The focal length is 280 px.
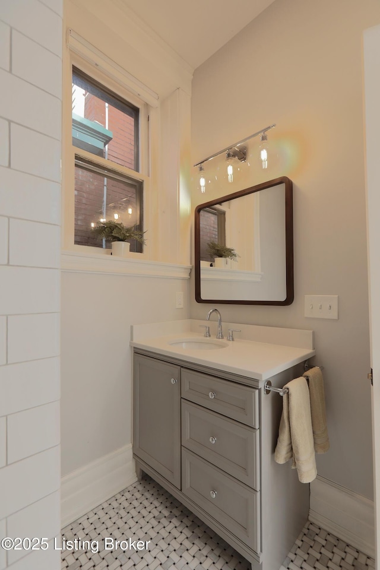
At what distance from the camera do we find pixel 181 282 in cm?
211

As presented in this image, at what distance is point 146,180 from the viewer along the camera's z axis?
85.9 inches

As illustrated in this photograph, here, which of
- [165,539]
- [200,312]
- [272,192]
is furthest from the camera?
[200,312]

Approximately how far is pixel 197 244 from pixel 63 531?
1.81 metres

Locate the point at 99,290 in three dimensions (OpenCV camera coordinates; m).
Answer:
(-0.53, 0.03, 1.62)

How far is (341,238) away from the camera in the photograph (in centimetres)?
139

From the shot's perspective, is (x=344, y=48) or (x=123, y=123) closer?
(x=344, y=48)

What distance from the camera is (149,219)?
218 cm

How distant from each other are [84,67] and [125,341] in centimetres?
184

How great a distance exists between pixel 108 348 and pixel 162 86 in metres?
1.98

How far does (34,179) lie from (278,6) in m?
2.07

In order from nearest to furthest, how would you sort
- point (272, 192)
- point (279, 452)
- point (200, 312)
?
point (279, 452), point (272, 192), point (200, 312)

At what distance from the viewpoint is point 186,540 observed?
4.30 ft

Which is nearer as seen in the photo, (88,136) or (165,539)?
(165,539)

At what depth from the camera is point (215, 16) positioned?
1.79 metres

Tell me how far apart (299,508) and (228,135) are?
2.21 metres

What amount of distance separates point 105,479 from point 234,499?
0.83m

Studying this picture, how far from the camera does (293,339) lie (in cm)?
152

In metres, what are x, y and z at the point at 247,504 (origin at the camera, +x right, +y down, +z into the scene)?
(0.23, 0.89, 1.12)

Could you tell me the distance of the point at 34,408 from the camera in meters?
0.49

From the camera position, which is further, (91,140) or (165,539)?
(91,140)

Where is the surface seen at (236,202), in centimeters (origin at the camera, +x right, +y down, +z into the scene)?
(31, -55, 184)

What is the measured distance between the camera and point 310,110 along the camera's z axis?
1508mm
